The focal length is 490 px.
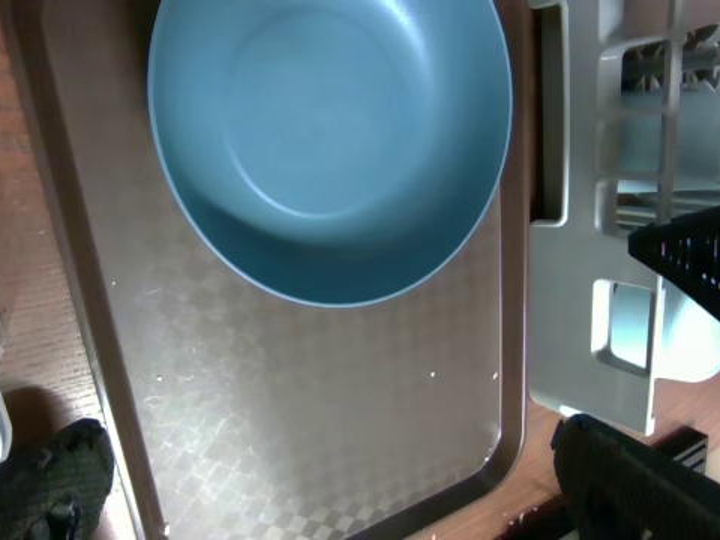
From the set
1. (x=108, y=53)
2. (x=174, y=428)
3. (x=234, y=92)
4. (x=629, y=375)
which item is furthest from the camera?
(x=629, y=375)

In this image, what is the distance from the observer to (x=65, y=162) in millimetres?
223

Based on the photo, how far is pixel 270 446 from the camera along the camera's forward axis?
1.021 feet

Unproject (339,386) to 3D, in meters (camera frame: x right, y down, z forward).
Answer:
(-0.014, 0.078, 0.328)

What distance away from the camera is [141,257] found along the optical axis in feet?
0.818

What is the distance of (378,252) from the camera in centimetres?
29.5

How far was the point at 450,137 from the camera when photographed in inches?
12.03

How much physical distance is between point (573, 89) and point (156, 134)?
0.269 m

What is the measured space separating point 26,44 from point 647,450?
266 millimetres

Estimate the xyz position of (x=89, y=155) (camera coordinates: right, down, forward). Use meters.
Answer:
(-0.132, -0.056, 0.228)

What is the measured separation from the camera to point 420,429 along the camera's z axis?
373mm

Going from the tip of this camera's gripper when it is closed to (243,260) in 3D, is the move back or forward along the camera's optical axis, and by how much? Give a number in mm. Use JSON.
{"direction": "forward", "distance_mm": 146}

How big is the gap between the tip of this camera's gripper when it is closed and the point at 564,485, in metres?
0.048

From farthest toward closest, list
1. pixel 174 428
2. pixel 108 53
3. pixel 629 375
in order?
pixel 629 375 → pixel 174 428 → pixel 108 53

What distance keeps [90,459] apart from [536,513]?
49.1 cm

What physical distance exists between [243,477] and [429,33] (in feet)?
0.968

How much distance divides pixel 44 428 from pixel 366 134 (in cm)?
24.2

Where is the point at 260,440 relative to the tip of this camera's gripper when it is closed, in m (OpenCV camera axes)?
(-0.057, 0.075, 0.211)

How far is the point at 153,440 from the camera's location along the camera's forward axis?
10.66 inches

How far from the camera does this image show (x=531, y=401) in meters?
0.437

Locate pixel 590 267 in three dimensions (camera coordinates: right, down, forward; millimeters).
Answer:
(162, -2, 353)

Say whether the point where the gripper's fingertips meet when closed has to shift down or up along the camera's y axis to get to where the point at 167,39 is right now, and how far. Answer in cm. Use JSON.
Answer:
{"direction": "up", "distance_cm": 13.4}

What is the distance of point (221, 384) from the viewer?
0.286 m

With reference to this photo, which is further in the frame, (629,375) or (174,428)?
(629,375)

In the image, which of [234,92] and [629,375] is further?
[629,375]

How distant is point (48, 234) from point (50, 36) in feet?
0.298

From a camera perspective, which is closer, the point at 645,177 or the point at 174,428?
the point at 174,428
